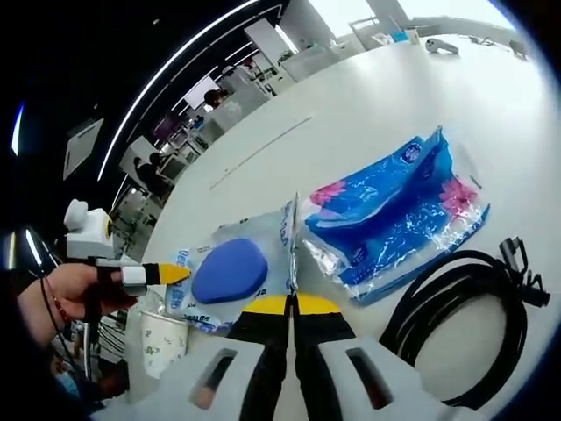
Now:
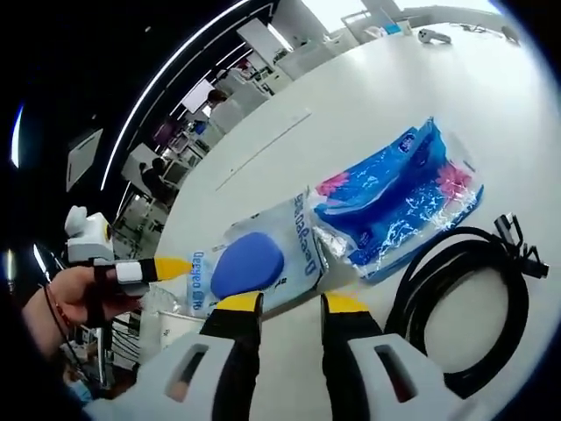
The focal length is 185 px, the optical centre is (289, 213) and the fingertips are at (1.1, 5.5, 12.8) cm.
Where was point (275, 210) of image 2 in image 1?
[265, 217]
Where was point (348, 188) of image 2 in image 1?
[344, 198]
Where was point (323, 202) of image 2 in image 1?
[315, 212]
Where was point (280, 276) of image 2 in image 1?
[261, 287]
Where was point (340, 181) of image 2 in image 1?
[336, 191]
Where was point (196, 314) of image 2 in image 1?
[173, 313]
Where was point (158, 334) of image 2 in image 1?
[140, 334]
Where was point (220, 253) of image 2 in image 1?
[205, 254]
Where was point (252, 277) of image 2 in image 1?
[234, 284]
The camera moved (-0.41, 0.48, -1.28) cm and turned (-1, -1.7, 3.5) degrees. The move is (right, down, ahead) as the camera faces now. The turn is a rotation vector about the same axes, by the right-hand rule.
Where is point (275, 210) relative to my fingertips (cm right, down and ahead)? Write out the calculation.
Match in image 1: (265, 217)
Lens distortion: small
With the camera's turn undone = (265, 217) rotated by (1, 1.7, -3.5) degrees = (271, 215)
Shift in y = 215 - 210 = 5 px, too small to triangulate
Depth by eye ≈ 21.6 cm
Right of the camera ≈ -1.6 cm
Down from the camera ≈ -0.5 cm
Offset = (right, down, depth) - fingertips = (-1.6, -0.5, 21.6) - (1.1, 5.5, 12.8) = (-2.7, -6.0, 8.8) cm
If I closed now, would that point be between the fingertips? no
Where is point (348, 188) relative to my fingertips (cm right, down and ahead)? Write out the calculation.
Match in image 1: (344, 198)
Lens distortion: small
With the camera's turn undone = (344, 198) rotated by (1, 1.7, -3.5) degrees = (349, 191)
Shift in y = 191 - 188 = 3 px, too small to triangulate
Depth by eye ≈ 16.3 cm
Right of the camera ≈ 5.4 cm
Down from the camera ≈ -2.4 cm
Offset = (right, down, depth) - fingertips = (5.4, -2.4, 16.3) - (1.1, 5.5, 12.8) = (4.3, -7.9, 3.5) cm
If I closed now, would that point be between the fingertips? no
